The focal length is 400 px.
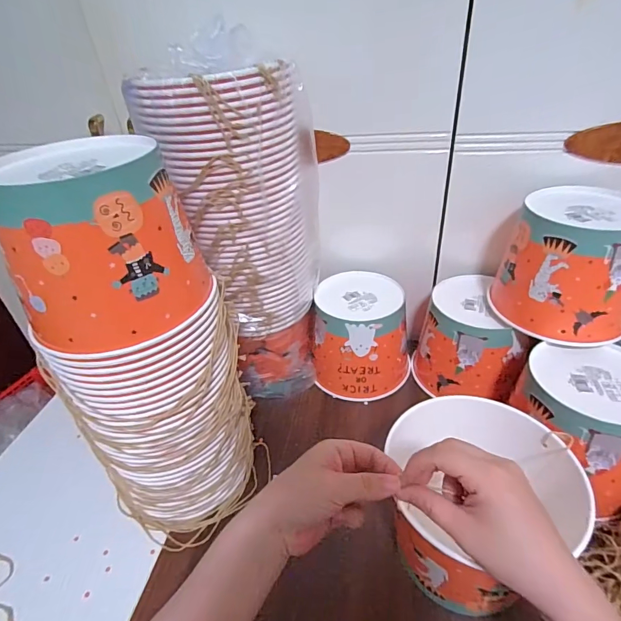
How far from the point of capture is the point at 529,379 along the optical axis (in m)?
0.446

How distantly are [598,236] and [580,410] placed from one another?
17.6cm

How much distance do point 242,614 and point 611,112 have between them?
893 millimetres

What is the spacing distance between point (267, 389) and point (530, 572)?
412 mm

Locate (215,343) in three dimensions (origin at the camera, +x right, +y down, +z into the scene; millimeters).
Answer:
(-92, 32, 389)

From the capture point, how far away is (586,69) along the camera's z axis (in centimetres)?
69.8

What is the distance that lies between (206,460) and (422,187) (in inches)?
20.03

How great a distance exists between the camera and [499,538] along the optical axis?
9.94 inches

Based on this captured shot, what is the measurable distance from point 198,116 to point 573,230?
1.283 feet

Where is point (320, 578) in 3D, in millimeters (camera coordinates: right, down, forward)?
(10, 272, 409)

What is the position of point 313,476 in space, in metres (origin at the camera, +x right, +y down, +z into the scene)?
(0.002, 0.125, 0.304)

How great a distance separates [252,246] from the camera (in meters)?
0.451

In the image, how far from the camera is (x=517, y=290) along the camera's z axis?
0.488 meters

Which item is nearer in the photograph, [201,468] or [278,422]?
[201,468]

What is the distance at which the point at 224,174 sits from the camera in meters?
0.403

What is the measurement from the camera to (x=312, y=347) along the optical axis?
23.99 inches

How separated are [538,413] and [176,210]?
0.412m

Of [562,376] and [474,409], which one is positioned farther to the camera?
[562,376]

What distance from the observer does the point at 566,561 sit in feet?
0.831

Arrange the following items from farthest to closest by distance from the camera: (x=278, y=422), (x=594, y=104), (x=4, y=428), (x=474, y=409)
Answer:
(x=4, y=428), (x=594, y=104), (x=278, y=422), (x=474, y=409)

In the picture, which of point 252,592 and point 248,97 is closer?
point 252,592

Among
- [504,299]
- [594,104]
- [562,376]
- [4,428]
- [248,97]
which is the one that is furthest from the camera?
[4,428]

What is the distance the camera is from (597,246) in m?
0.412
